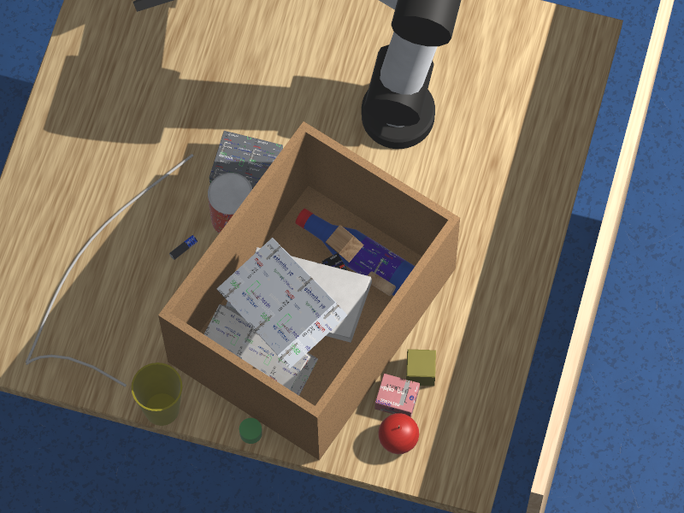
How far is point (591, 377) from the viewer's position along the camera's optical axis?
5168 mm

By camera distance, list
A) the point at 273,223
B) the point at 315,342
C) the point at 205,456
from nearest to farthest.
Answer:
the point at 315,342
the point at 273,223
the point at 205,456

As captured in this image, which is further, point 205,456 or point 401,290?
point 205,456

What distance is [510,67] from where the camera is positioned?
14.519ft

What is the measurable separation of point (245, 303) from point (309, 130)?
0.992 feet

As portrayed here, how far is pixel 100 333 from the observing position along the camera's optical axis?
4251mm

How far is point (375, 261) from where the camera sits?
422.8cm

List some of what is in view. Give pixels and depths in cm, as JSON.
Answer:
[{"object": "battery", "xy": [183, 247], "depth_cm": 429.1}]

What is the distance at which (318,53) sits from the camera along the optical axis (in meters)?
4.44

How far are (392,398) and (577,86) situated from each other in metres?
0.66

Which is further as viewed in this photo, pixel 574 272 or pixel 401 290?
pixel 574 272

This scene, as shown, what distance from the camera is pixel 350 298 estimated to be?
13.508 feet

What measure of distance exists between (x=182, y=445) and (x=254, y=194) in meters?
1.14

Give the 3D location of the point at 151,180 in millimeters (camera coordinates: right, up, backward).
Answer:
(-320, 127, -4351)

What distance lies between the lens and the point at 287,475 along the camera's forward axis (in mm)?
5097

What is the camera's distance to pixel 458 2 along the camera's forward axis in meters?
3.97

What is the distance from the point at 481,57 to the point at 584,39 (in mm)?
180

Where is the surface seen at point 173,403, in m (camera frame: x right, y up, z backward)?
(-0.265, -0.233, -4.087)
